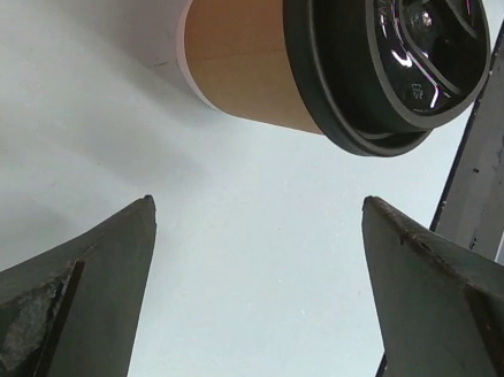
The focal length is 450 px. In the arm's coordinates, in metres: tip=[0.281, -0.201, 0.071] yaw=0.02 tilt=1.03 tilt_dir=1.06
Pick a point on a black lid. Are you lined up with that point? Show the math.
Black lid: pixel (388, 64)
Spot straight below the gripper: (164, 192)
Offset right in the image: about 0.020 m
Offset up in the image: about 0.045 m
Image right, in the arm's axes = (cos(yaw), sin(yaw)) = (cos(0.02), sin(0.02)) = (1.000, 0.020)
Image up, in the arm's axes = (-sin(yaw), cos(yaw)) = (-0.020, 1.000)
Move = offset right * image right + offset up * image up = 0.020 * (1.000, 0.020) + 0.045 * (-0.020, 1.000) = (0.019, 0.045) m
Goal = tip + move = (0.281, -0.201) + (0.019, 0.045) = (0.300, -0.156) m
Length of the move = sqrt(0.019^2 + 0.045^2) = 0.049 m
Lined up (within 0.02 m)? 0.049 >= 0.02, so no
